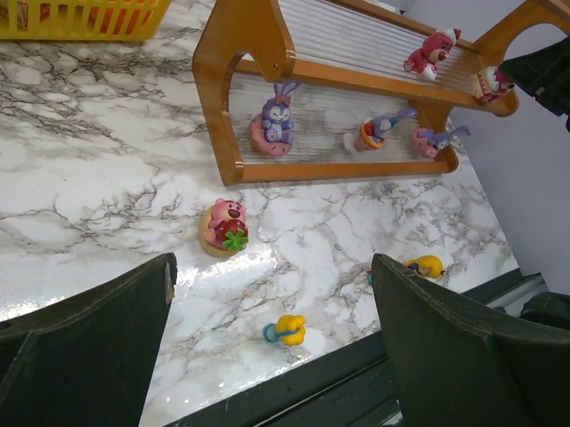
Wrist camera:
depth of the cake toy at (223, 230): 35.1 centimeters
farther from lens, the pink toy at (436, 46) or the small yellow duck at (288, 331): The pink toy
depth at the purple bunny at (276, 111): 42.7 centimeters
required jaw opening for the small yellow duck at (288, 331): 2.6 centimeters
